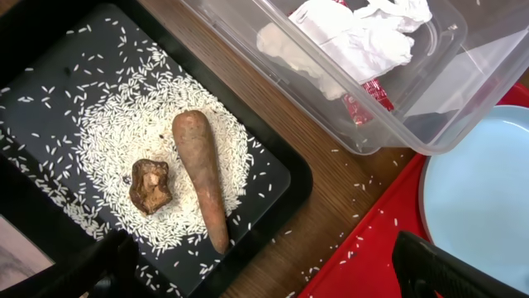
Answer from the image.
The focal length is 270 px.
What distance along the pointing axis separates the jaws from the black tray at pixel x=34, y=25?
17.9 cm

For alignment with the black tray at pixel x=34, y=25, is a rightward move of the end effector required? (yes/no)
no

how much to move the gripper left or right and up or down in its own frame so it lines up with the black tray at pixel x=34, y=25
left: 19.7 cm; up: 6.8 cm

